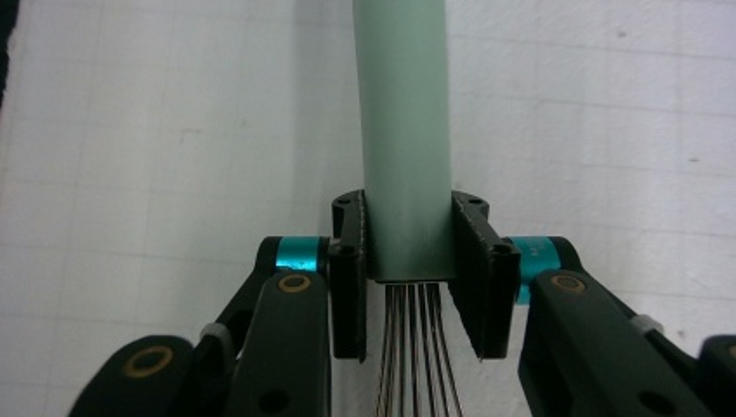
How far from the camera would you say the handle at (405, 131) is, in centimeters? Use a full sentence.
In camera coordinates, the handle at (405, 131) has a depth of 8.7 centimeters.
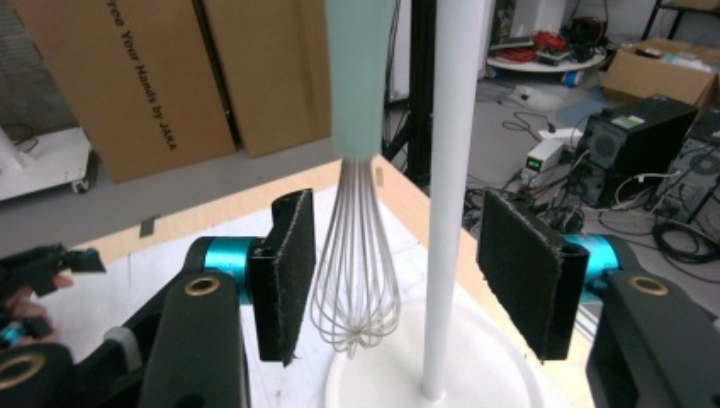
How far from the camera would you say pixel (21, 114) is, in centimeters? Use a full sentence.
In camera coordinates, pixel (21, 114) has a depth of 221.0 centimeters.
